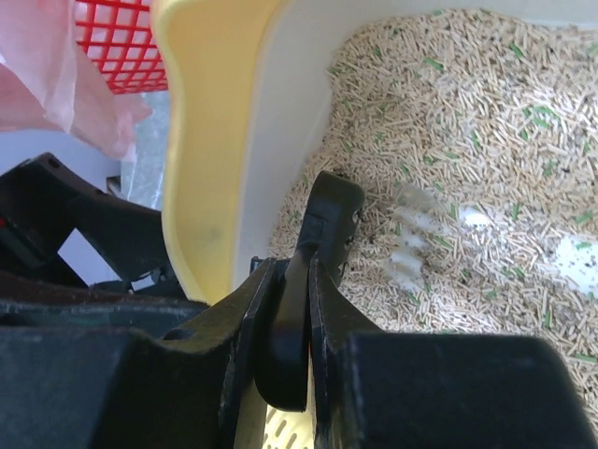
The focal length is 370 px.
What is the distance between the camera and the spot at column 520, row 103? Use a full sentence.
In this image, the depth of the spot at column 520, row 103 is roughly 7.4 inches.

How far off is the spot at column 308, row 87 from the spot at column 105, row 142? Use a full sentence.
distance from the spot at column 105, row 142 to the spot at column 308, row 87 is roughly 5.2 inches

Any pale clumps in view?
Yes

